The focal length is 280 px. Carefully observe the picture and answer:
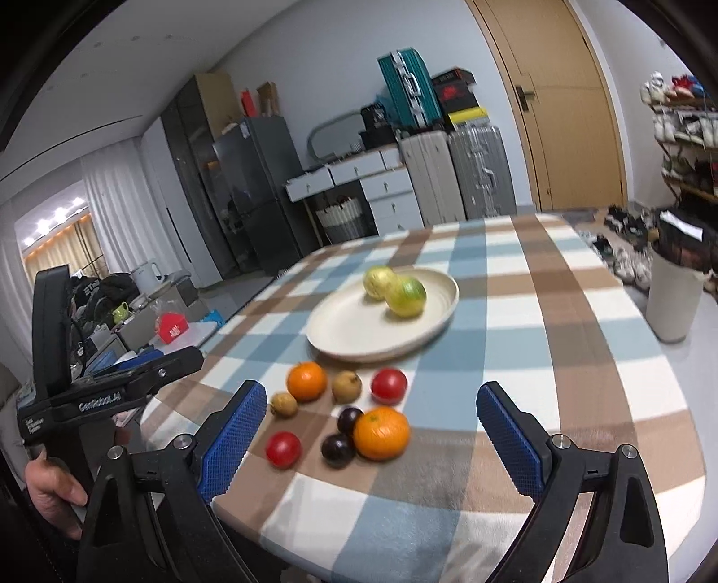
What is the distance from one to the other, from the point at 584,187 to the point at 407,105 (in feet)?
5.246

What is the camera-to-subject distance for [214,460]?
6.4 centimetres

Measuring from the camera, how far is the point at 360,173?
176.2 centimetres

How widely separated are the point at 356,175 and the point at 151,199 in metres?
2.844

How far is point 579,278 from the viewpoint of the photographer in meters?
0.295

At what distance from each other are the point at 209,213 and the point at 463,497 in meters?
3.146

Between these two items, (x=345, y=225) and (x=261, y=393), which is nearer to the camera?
(x=261, y=393)

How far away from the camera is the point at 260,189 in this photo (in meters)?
2.023

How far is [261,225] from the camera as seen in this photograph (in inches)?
88.00

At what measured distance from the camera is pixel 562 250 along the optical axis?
37.2 cm

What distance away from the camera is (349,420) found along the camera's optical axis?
203 millimetres

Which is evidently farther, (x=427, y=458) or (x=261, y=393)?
(x=427, y=458)

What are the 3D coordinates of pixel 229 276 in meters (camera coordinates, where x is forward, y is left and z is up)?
(2.891, 1.663, 0.393)

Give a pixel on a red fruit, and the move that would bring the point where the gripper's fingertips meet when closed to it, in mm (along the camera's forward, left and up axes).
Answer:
(283,449), offset (65, 73, -75)

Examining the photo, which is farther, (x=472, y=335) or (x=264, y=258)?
(x=264, y=258)

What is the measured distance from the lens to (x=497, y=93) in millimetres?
1472

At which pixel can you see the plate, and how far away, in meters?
(359, 332), 0.349 meters

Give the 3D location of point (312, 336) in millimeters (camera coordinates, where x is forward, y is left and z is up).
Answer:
(334, 74, -32)

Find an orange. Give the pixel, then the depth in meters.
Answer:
(382, 433), 0.176 meters

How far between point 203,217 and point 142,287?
5.362 ft
